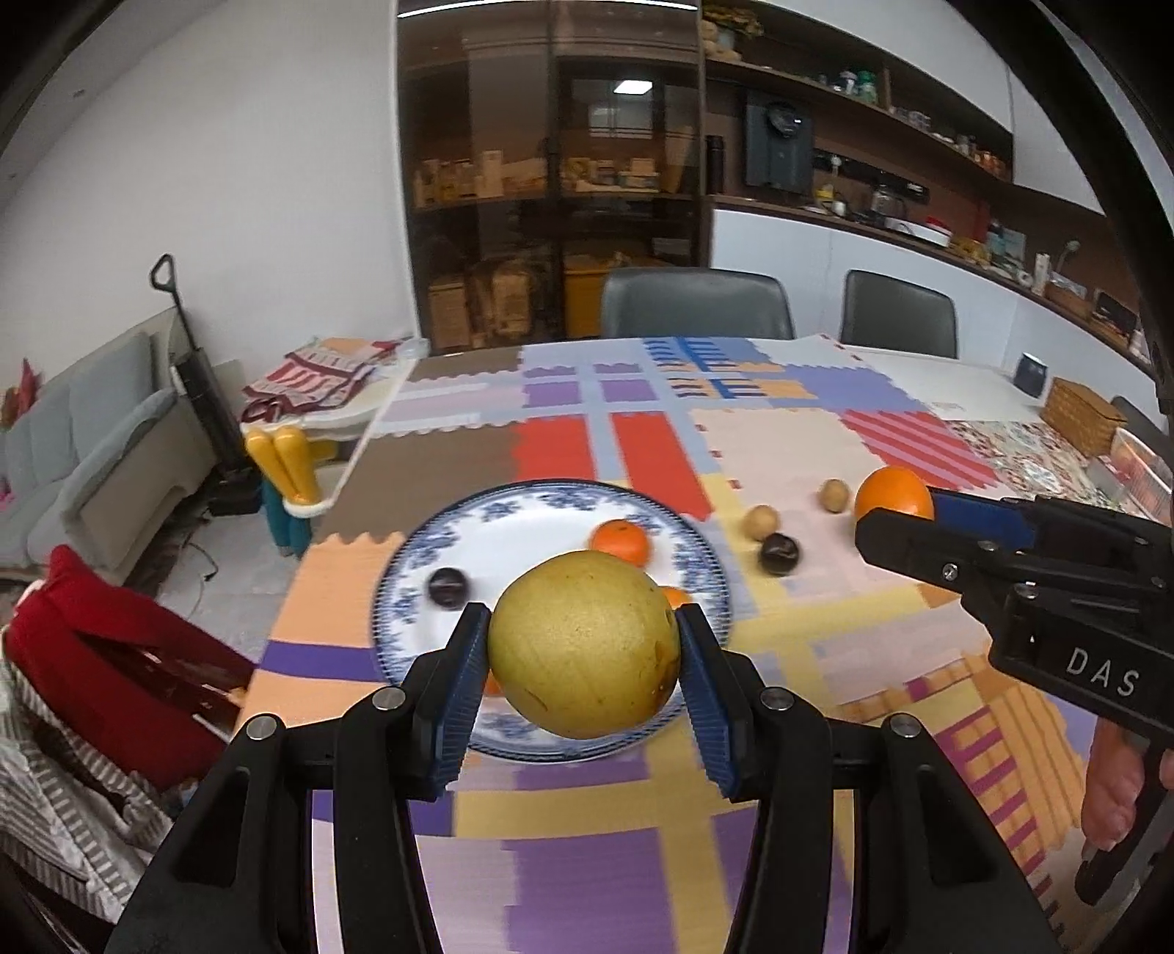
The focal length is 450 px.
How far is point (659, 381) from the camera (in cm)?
54.4
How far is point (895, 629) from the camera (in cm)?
23.9
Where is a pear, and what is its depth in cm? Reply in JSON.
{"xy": [584, 644], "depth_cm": 9.3}
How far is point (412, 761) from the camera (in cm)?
6.4
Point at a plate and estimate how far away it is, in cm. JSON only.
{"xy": [412, 558], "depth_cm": 29.1}
